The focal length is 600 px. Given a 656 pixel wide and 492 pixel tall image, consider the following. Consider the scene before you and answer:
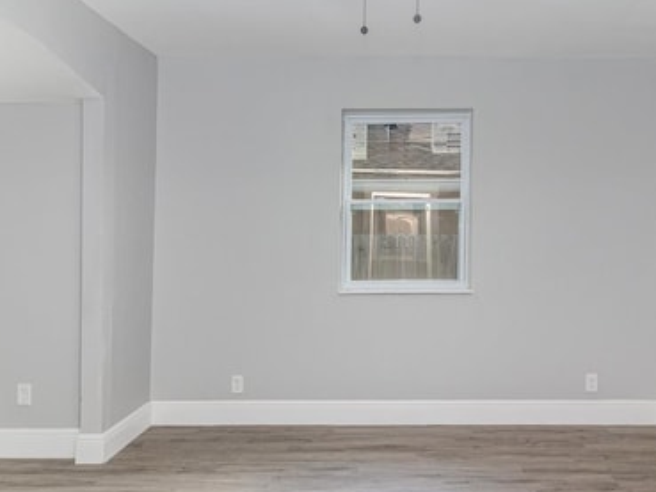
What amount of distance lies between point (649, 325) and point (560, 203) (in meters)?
1.07

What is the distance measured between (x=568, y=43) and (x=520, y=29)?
46 centimetres

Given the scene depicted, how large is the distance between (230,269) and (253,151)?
0.84 metres

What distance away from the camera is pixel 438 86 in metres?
4.17

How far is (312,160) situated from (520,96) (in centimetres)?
154

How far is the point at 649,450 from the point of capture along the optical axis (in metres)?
3.54

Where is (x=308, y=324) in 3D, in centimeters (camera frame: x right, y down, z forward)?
(-13, 55, 429)

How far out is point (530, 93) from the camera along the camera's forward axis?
410cm

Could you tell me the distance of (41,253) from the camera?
3943 millimetres

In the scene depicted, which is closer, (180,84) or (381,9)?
(381,9)

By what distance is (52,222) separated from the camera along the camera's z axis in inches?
155

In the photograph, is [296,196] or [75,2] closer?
[75,2]

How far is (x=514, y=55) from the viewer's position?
158 inches

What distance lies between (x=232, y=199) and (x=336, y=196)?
2.43 ft

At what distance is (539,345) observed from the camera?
410cm

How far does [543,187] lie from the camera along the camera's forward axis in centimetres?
410

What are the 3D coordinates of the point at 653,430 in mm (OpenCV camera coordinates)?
(2228, 1268, 3886)

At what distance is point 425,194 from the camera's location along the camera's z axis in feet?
14.1

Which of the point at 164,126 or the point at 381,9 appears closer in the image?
the point at 381,9

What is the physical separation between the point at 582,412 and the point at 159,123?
362 centimetres

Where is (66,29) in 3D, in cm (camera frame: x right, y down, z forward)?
(-132, -111, 325)
